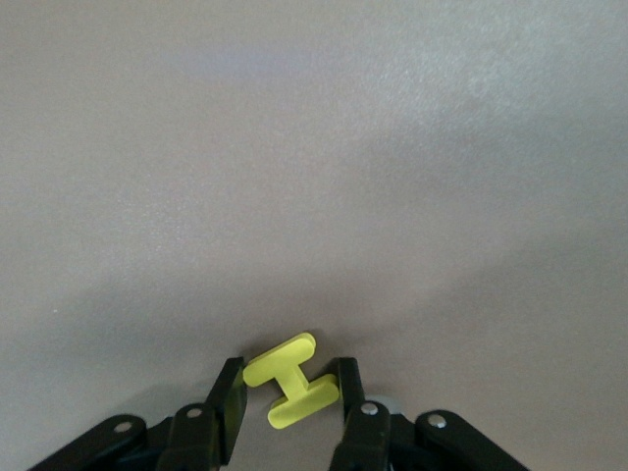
For this image, is the spot at [21, 347] less than 80 mm away from the camera?
Options: No | Yes
Answer:
No
How far into the scene is the spot at [137, 190], counting from the camera?
Options: 158 mm | 75 mm
Answer:
158 mm
Let me know the depth of the spot at [251, 327].
Options: 161 mm | 73 mm
Answer:
161 mm
